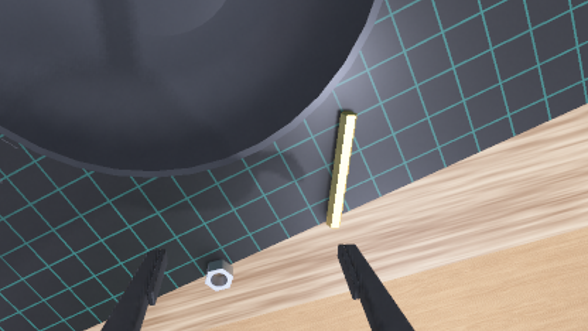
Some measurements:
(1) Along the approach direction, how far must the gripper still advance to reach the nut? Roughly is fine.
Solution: It's 2 inches.
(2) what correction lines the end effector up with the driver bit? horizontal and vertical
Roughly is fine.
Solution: Shift it 2 inches right and 1 inch up.
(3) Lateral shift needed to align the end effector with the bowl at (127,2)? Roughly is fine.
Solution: Close to 2 inches left.
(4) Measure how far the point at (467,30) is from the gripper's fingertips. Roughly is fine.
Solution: The gap is 6 inches.
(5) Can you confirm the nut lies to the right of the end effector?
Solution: no
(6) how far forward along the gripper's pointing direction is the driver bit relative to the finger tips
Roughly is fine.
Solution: 2 inches or so.
